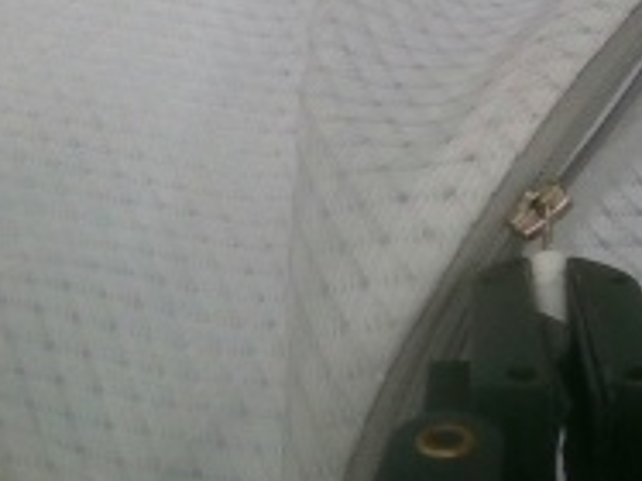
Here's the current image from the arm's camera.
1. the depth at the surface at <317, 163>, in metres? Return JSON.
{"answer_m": 0.167}
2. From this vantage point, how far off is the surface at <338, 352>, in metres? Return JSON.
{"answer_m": 0.127}
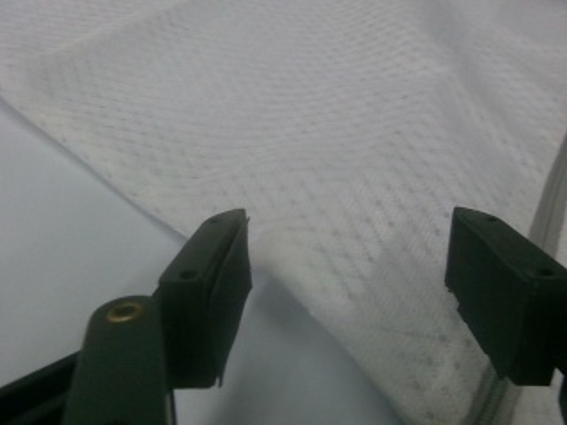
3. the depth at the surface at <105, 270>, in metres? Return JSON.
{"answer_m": 0.132}
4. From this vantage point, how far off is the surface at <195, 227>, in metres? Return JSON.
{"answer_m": 0.141}
